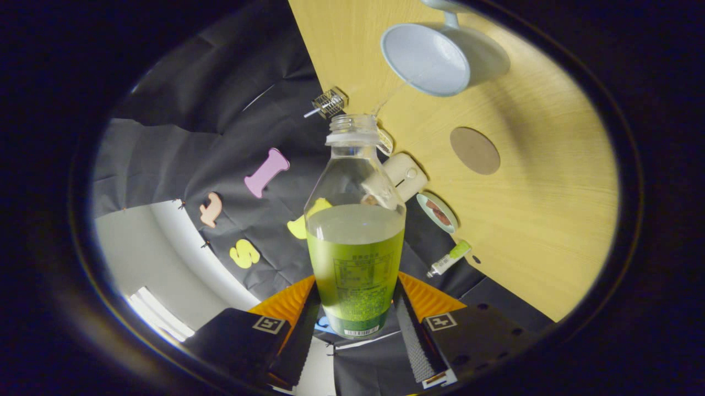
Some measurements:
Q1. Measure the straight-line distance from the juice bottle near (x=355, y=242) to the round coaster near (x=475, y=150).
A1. About 31.8 cm.

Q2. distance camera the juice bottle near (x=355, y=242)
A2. About 8.6 cm.

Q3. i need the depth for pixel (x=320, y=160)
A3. About 78.9 cm.

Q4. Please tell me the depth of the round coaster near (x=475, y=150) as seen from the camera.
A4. About 26.8 cm.

